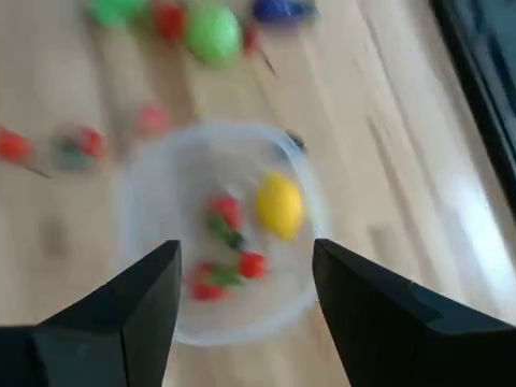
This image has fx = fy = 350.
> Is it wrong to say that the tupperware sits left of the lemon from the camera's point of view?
No
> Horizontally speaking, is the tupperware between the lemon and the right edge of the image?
No
